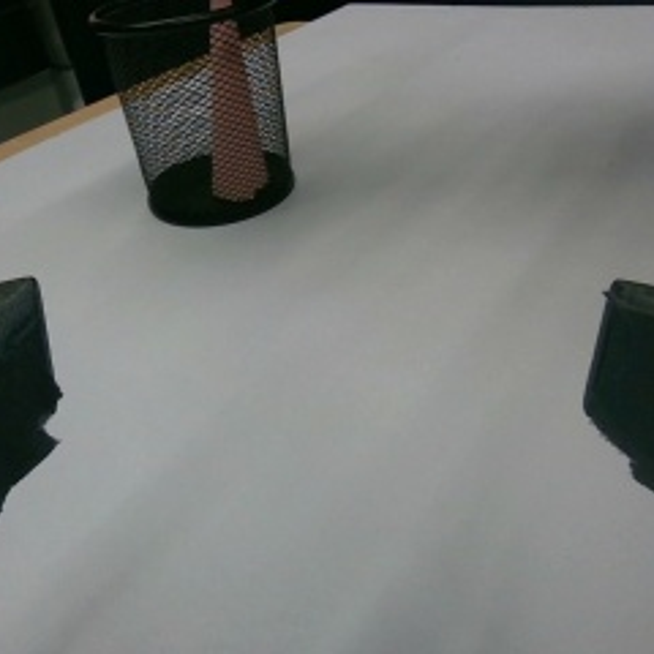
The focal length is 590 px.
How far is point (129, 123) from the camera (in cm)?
29.6
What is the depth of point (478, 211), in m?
0.297
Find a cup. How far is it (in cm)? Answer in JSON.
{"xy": [205, 123], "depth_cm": 28.3}
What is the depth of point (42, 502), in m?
0.185
